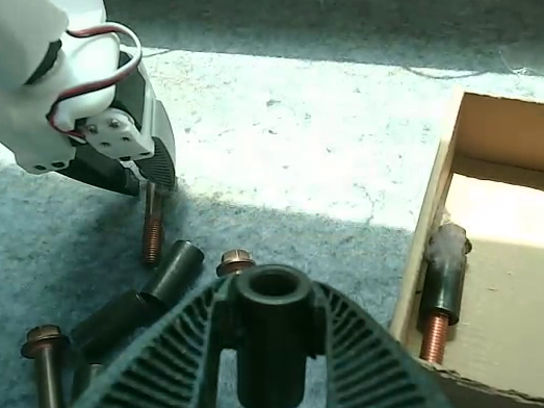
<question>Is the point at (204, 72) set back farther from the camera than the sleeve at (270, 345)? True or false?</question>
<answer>true</answer>
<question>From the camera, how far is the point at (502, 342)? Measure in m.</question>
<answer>0.209 metres</answer>
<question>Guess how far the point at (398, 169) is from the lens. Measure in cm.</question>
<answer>28.3 centimetres</answer>
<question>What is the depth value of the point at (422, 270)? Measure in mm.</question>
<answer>219 millimetres</answer>
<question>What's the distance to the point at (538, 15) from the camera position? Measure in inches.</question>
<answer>14.5 inches</answer>
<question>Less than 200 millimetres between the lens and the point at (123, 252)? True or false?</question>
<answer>false</answer>
